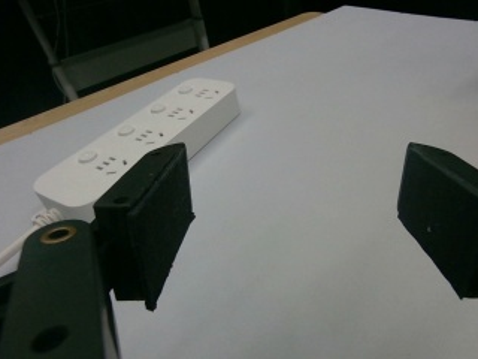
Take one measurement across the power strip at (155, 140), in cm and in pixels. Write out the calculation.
Physical size ≈ 19.4 cm
Edges: (54, 207), (234, 89)
Apparent size = √((234 - 54)² + (207 - 89)²) = 215 px
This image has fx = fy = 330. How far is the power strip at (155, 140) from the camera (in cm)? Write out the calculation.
Distance from the camera = focal length × physical size / apparent size = 330 × 19.4 / 215 = 29.8 cm
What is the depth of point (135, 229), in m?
0.073
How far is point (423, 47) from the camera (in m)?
0.464
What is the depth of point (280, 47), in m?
0.520
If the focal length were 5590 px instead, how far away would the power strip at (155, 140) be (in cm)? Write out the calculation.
Distance from the camera = focal length × physical size / apparent size = 5590 × 19.4 / 215 = 504.4 cm
